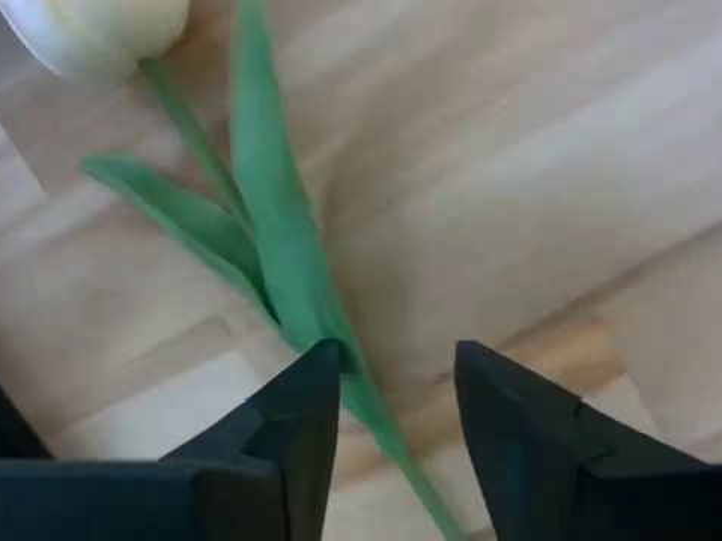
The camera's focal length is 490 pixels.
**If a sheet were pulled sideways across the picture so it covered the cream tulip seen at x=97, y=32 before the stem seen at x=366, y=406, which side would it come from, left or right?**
Left

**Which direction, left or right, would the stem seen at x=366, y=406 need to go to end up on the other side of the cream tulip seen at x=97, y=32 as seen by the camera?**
Left

